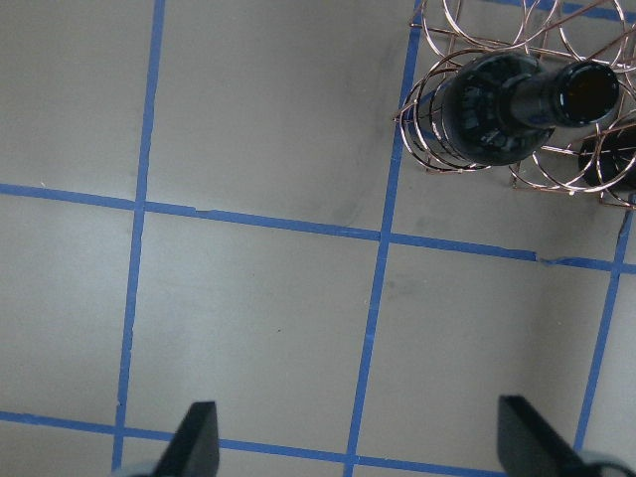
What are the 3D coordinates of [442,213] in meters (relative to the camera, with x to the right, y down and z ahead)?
(0.118, -0.022, 0.455)

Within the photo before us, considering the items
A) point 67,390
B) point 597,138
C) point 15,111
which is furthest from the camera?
point 67,390

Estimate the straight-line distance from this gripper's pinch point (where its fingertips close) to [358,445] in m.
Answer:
0.363

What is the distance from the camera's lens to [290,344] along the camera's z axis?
0.470 meters

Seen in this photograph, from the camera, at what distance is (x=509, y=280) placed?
0.463 metres

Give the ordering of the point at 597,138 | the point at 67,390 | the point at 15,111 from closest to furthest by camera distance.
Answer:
the point at 597,138 < the point at 15,111 < the point at 67,390

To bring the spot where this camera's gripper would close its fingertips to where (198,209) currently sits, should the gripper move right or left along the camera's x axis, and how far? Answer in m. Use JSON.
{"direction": "left", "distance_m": 0.135}

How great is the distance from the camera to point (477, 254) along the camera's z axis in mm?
460

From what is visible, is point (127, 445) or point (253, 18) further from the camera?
point (127, 445)

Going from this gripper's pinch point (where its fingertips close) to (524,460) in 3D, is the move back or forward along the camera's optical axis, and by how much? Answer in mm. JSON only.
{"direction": "back", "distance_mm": 34}

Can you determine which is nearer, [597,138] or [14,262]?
[597,138]

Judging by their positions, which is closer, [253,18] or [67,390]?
[253,18]

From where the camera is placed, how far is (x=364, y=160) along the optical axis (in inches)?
17.67

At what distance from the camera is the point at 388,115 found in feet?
1.457

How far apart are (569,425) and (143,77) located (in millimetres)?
559

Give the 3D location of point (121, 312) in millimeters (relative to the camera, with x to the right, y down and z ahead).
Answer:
(-205, 78, 466)

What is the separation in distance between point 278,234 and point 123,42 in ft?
0.767

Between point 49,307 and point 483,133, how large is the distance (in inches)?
17.34

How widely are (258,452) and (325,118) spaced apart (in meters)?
0.352

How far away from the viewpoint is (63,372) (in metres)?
0.473

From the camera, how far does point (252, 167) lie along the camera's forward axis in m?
0.449

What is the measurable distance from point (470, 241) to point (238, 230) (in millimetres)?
231

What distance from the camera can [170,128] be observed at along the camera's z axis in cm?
44.4

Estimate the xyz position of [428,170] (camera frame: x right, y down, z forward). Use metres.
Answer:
(0.103, -0.064, 0.449)

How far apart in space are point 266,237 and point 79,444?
11.75 inches

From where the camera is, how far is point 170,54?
0.436 m

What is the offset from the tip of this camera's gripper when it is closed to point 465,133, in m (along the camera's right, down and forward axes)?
(0.077, -0.124, 0.126)
